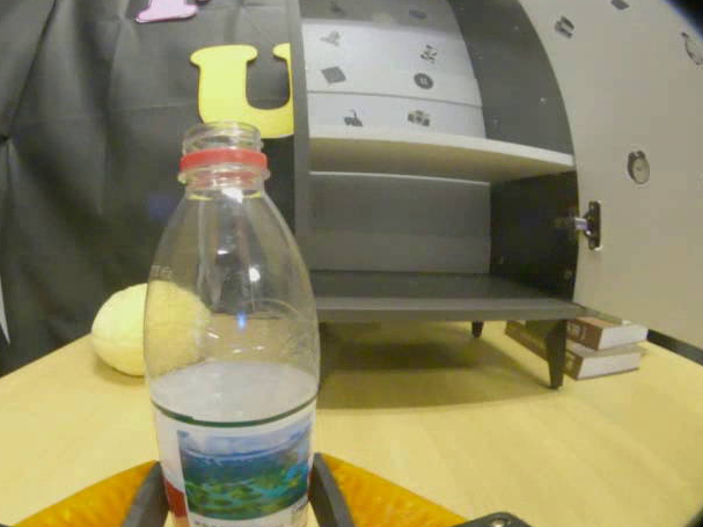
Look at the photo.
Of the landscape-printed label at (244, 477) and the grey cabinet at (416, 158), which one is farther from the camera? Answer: The grey cabinet
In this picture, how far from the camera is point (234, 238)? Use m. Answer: 0.107 m
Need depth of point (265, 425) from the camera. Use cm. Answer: 9.7 cm
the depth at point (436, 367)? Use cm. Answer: 56.1 cm
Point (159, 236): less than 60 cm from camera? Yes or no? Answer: No
